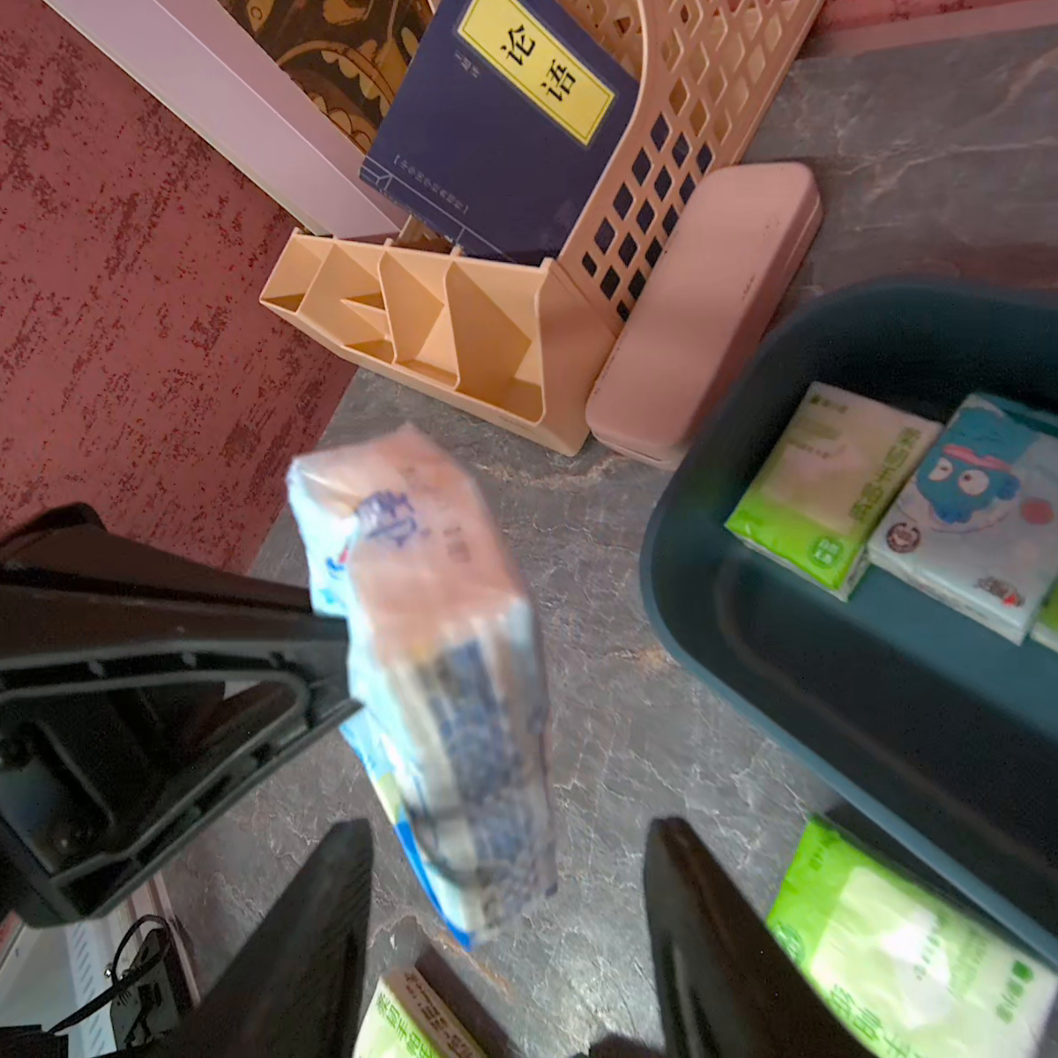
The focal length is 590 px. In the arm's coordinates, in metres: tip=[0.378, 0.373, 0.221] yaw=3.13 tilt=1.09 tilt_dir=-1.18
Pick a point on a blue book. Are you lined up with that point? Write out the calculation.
Blue book: at (496, 118)
Spot straight below the gripper: (527, 856)
Gap right in the image: about -0.060 m
Gap up in the image: about 0.350 m
Image right, in the arm's axes = (cos(yaw), sin(yaw)) = (cos(3.13), sin(3.13)) = (-1.000, 0.012)
Image up, in the arm's axes = (-sin(yaw), cos(yaw)) = (-0.012, -1.000)
Move = gap right * image right + gap up * image up = -0.060 * (-1.000, 0.012) + 0.350 * (-0.012, -1.000) = (0.056, -0.351) m
Target = tip + move = (0.378, 0.373) + (0.056, -0.351) = (0.434, 0.022) m
Distance to move = sqrt(0.056^2 + (-0.351)^2) = 0.355 m
Lined up (within 0.02 m)? 0.355 >= 0.02, so no
